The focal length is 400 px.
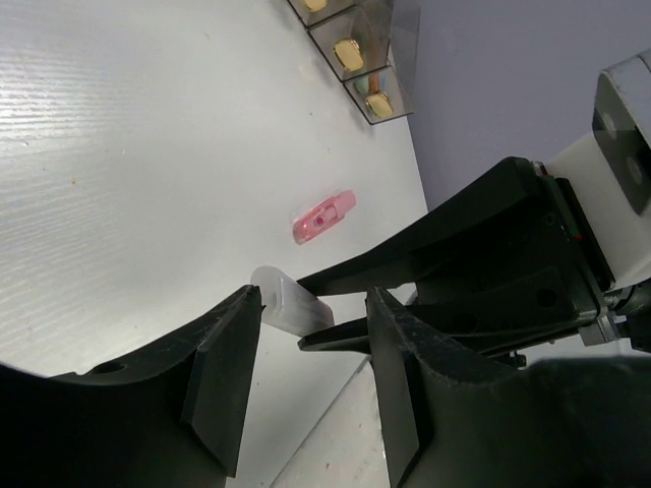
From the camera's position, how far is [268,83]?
0.364 metres

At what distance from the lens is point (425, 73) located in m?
0.693

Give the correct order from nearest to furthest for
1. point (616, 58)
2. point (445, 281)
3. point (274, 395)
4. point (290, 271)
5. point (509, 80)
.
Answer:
point (445, 281)
point (274, 395)
point (290, 271)
point (616, 58)
point (509, 80)

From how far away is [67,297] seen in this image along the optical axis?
0.204 m

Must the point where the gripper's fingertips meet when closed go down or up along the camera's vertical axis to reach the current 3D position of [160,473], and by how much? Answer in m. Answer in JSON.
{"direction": "down", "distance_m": 0.024}

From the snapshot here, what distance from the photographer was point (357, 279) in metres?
0.192

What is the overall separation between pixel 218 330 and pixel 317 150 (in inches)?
13.77

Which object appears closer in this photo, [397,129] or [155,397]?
[155,397]

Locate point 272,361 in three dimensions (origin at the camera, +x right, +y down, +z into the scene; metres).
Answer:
(-0.047, 0.093, 0.330)

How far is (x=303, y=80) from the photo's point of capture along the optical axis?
1.361ft

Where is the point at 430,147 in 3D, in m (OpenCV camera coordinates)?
(0.188, -0.187, 0.732)

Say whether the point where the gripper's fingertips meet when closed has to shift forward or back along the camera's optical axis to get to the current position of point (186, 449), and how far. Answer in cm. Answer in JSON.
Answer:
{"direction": "back", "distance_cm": 7.3}

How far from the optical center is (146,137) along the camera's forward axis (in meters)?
0.253

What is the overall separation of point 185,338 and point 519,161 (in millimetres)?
138

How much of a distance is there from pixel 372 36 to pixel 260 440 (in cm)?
41.4

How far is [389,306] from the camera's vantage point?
0.117 meters

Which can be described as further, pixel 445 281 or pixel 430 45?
pixel 430 45

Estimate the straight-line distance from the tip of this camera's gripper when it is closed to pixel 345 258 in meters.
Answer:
0.300

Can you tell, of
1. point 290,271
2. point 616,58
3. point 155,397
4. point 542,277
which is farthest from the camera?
point 616,58

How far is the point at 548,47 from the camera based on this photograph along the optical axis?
0.595 m

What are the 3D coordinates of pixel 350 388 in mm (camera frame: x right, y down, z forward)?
(24, 149, 425)

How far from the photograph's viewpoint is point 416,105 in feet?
2.359

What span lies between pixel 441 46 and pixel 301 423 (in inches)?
24.63

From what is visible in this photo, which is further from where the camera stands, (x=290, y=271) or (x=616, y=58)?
(x=616, y=58)

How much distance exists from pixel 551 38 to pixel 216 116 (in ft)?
1.809

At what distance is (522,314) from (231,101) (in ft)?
0.891

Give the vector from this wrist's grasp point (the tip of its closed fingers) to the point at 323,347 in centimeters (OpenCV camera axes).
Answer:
(0.4, 3.0, 3.8)
